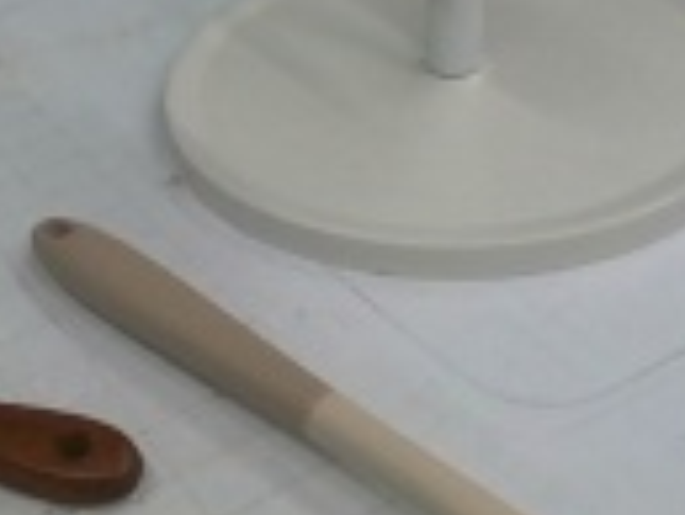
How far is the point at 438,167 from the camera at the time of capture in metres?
0.379

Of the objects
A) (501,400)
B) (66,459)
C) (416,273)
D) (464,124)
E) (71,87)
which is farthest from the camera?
(71,87)

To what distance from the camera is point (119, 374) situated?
12.86 inches

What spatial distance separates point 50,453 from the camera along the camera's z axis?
0.286 m

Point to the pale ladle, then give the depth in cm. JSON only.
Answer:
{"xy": [443, 469], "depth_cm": 27.5}

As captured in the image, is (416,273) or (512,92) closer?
(416,273)

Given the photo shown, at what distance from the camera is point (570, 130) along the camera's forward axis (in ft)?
1.287

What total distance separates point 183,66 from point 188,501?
0.664 ft

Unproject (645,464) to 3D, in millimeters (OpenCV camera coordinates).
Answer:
(73, 52, 295)

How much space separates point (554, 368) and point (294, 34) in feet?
0.629

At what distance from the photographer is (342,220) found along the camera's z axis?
1.182ft

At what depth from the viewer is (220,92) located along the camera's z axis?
0.424m

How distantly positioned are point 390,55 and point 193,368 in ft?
0.550

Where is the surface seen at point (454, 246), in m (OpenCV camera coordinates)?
(0.031, -0.003, 0.348)

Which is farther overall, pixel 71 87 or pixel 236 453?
pixel 71 87

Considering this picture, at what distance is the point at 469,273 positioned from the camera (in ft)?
1.151

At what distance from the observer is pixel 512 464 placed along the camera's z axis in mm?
296

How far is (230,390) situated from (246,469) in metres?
0.024
